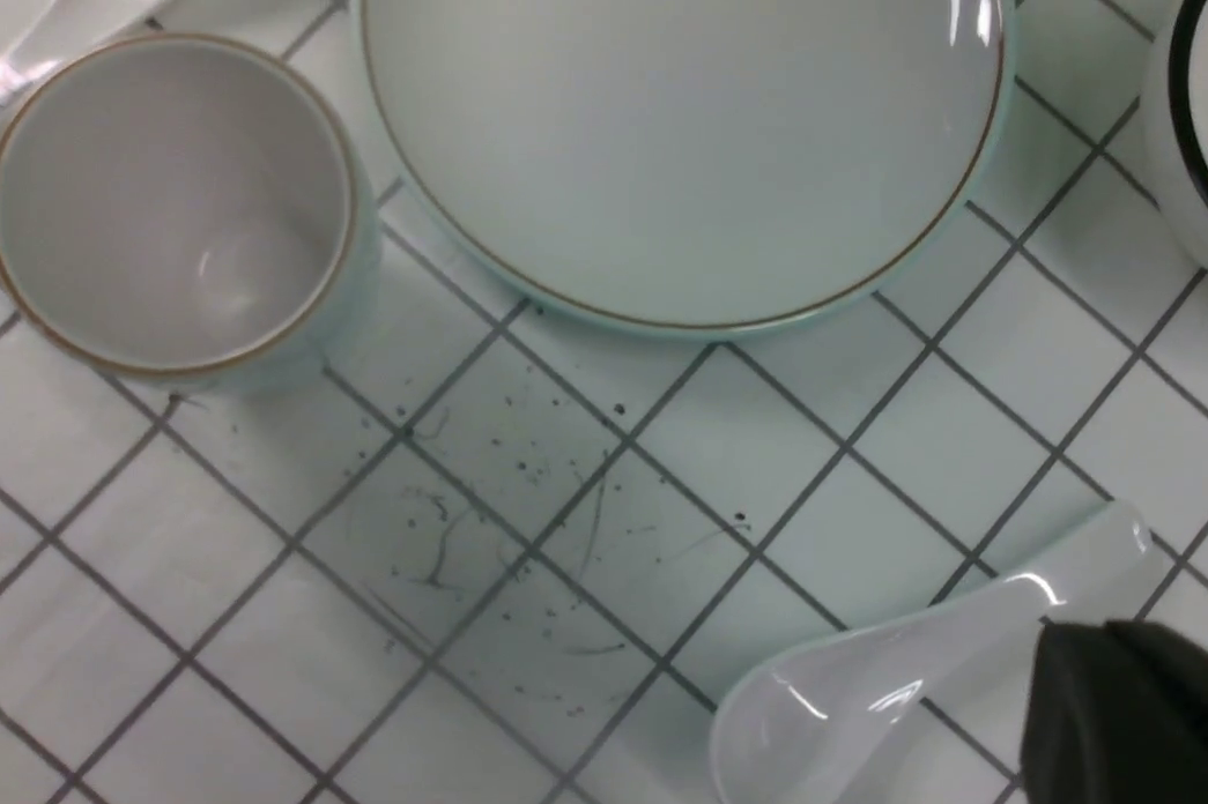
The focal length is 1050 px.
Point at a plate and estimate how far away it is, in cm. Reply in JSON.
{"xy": [689, 156], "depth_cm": 29.6}
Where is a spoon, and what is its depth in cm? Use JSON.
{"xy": [819, 702], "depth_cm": 28.1}
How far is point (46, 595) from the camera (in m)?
0.270
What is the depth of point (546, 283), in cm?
28.1
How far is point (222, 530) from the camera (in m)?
0.277
